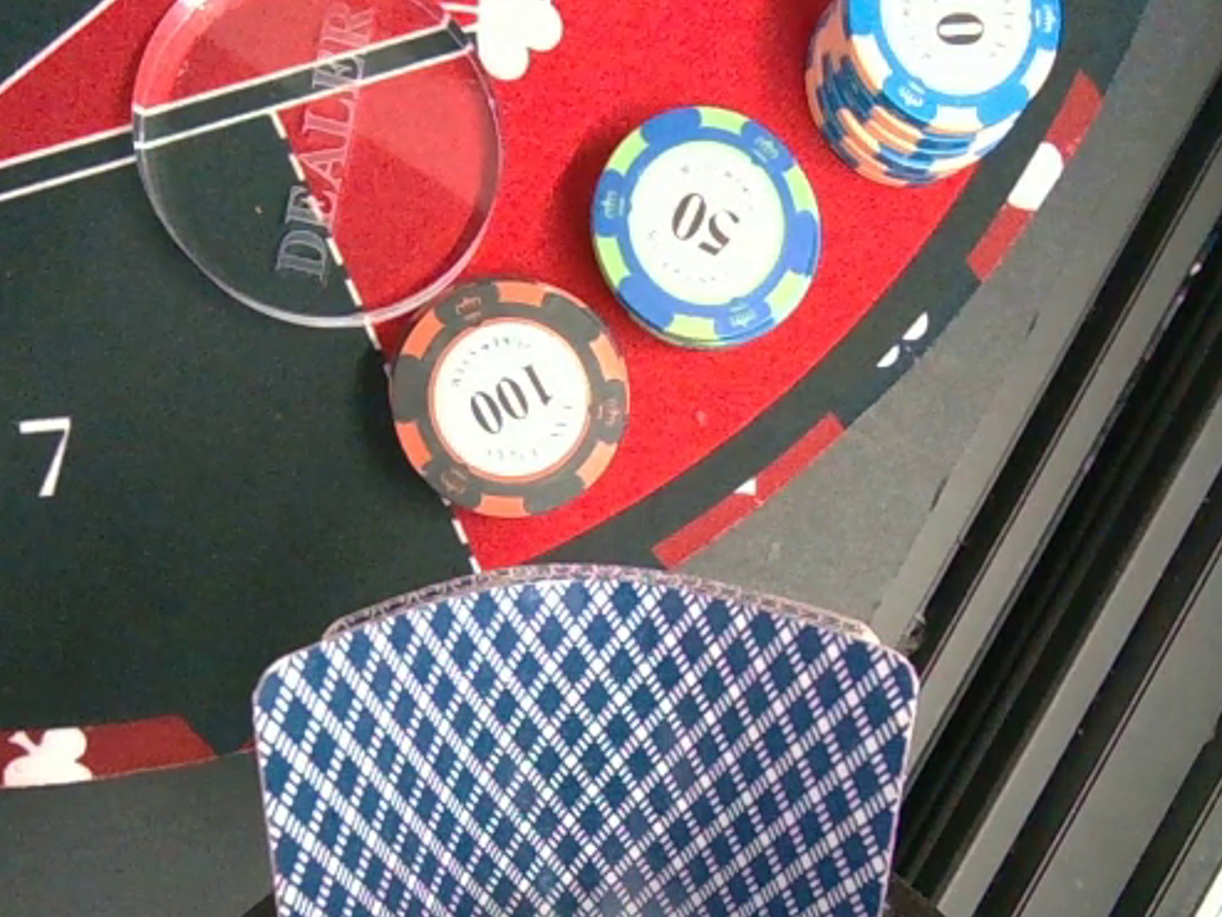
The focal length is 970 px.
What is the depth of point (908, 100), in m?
0.166
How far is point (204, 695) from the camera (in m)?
0.174
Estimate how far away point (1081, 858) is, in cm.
21.0
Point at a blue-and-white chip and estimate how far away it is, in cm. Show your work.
Location: (707, 221)
Endpoints: (706, 107), (706, 345)
Span in pixels = 345 − 107 = 238 px
True span ≈ 4.1 cm
Distance = focal length × true span / span in pixels = 970 × 4.1 / 238 = 16.7 cm
